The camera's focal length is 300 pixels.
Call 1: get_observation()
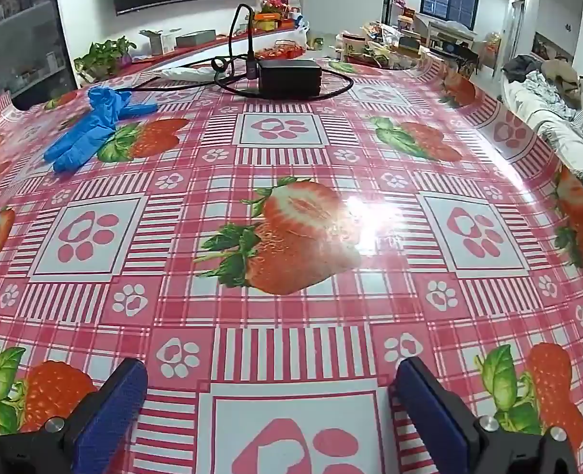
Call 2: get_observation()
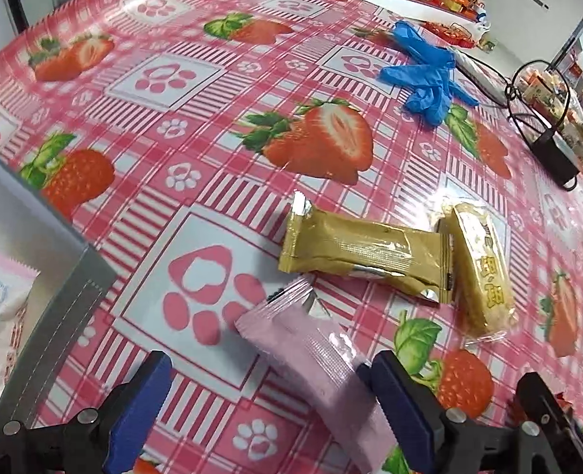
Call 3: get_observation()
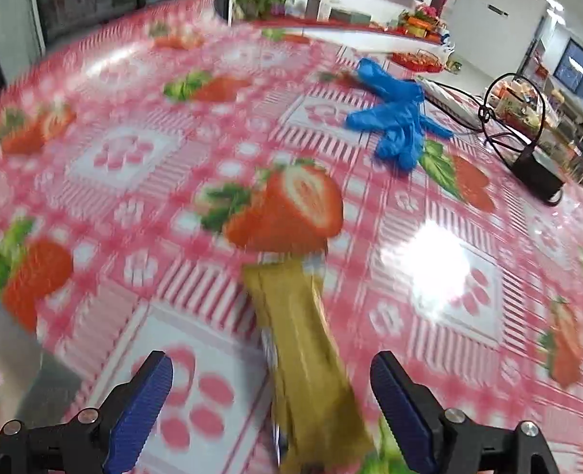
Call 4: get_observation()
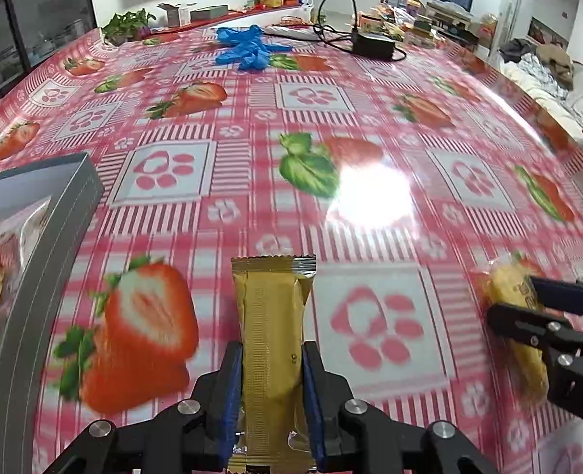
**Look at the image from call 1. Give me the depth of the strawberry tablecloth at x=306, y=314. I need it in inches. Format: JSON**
{"answer_in": 4.9}

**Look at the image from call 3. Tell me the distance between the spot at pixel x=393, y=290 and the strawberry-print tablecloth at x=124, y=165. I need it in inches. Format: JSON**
{"answer_in": 7.5}

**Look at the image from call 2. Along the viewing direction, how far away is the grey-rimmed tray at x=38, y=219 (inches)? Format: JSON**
{"answer_in": 4.0}

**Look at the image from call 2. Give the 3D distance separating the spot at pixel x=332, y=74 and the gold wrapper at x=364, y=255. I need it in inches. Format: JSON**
{"answer_in": 6.8}

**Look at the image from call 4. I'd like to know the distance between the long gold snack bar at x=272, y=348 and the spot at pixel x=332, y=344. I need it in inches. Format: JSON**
{"answer_in": 1.4}

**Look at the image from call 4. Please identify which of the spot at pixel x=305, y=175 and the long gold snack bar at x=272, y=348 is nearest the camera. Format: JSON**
{"answer": "long gold snack bar at x=272, y=348"}

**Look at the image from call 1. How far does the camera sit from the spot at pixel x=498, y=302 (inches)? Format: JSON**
{"answer_in": 5.2}

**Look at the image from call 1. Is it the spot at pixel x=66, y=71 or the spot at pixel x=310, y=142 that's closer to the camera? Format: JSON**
{"answer": "spot at pixel x=310, y=142"}

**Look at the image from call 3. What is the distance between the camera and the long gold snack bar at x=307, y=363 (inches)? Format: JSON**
{"answer_in": 4.2}

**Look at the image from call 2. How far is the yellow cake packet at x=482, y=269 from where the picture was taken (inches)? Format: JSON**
{"answer_in": 5.7}

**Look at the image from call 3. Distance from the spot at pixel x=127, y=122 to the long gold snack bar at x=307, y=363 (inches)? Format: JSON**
{"answer_in": 9.1}

